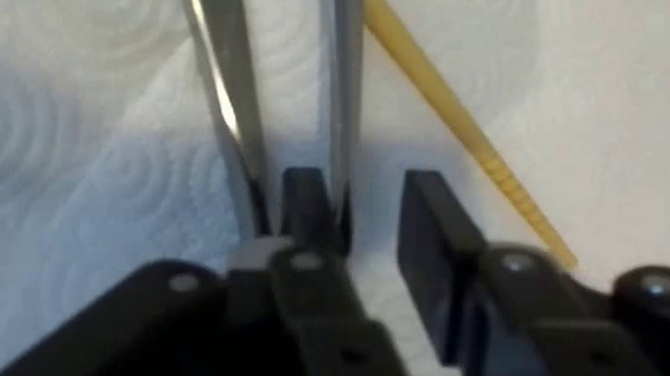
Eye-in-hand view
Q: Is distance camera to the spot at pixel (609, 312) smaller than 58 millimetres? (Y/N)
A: N
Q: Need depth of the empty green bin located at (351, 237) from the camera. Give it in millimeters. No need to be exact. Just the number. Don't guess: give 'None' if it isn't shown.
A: None
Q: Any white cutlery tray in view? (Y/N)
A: N
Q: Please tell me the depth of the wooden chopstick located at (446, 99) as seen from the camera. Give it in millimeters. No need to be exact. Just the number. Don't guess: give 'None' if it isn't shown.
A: 237
